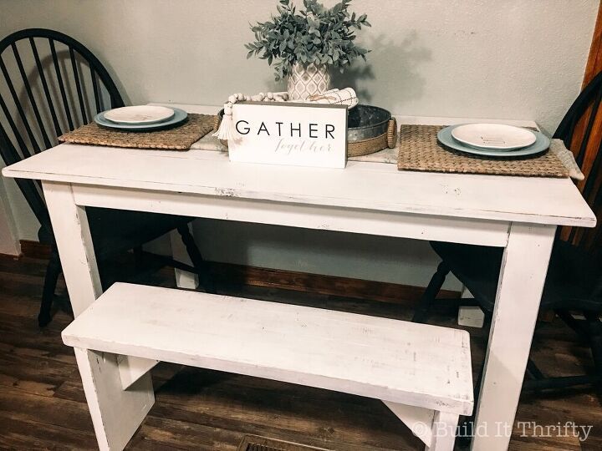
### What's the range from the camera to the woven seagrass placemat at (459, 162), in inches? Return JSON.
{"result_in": 73.1}

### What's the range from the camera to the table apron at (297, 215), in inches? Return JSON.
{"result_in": 71.7}

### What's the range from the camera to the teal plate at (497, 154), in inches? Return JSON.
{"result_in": 73.2}

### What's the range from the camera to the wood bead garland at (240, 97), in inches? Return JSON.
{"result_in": 76.1}

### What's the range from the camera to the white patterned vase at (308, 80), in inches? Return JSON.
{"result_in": 77.6}

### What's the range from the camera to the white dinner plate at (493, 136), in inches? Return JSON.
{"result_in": 77.6}

